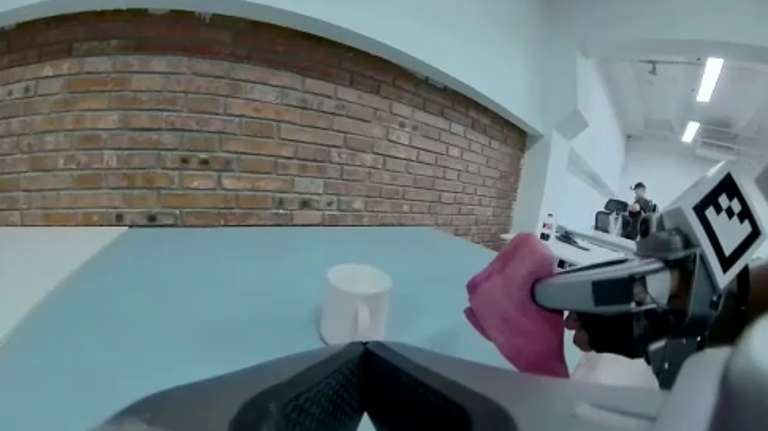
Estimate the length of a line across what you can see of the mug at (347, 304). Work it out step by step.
True span ~ 8.1 cm
Edge pixels: (322, 301), (388, 309)
Apparent span = sqrt((388 - 322)**2 + (309 - 301)**2) = 66 px
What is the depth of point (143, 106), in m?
0.524
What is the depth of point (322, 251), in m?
0.634
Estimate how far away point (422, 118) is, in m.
0.972
